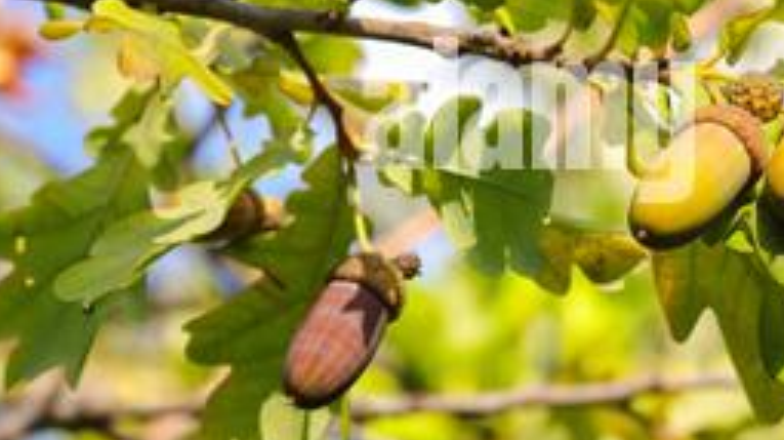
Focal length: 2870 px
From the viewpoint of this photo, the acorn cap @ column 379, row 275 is 0.456 m away.
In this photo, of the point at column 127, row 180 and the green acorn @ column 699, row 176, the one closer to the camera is the green acorn @ column 699, row 176.
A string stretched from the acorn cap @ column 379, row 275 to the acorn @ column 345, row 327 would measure 0.018 m.
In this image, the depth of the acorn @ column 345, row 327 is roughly 0.440 m.
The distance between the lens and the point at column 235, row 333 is 0.483 m.
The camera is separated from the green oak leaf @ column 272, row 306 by 0.484 m.
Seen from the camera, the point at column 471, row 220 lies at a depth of 0.456 m.
